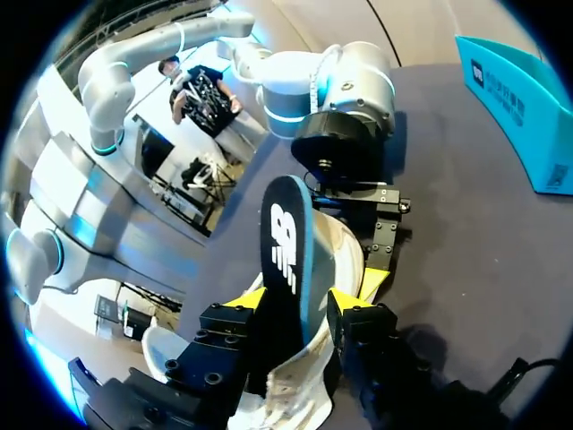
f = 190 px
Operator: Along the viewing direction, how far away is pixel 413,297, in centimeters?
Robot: 15.5
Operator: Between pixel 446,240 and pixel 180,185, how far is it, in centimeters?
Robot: 292.4
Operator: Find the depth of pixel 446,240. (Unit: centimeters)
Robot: 16.1
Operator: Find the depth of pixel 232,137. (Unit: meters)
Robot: 1.455
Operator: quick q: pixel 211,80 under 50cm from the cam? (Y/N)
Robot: N
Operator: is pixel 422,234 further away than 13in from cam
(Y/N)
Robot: N
